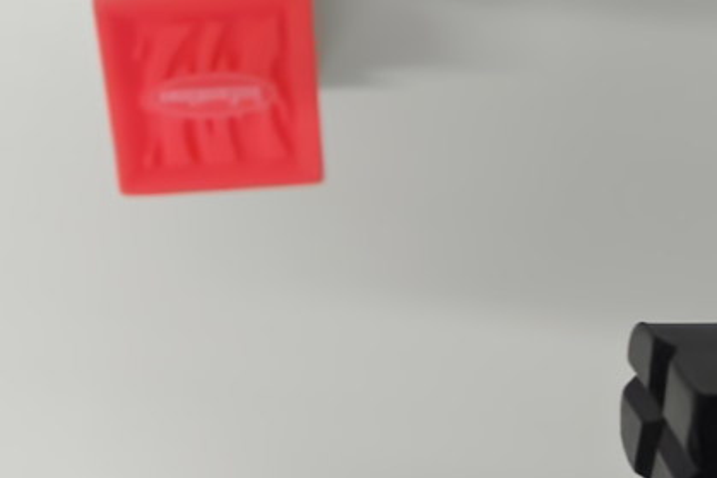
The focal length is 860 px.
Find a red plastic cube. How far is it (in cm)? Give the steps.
Pixel: (209, 59)
Edge pixels: (107, 81), (315, 66)
Apparent size = sqrt((315 - 107)^2 + (81 - 66)^2) = 209 px
Actual size ≈ 5.3 cm
Distance = focal length * actual size / apparent size = 860 * 5.3 / 209 = 21.8 cm
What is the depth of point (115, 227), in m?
0.346
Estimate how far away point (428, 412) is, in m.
0.367
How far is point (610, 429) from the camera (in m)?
0.367
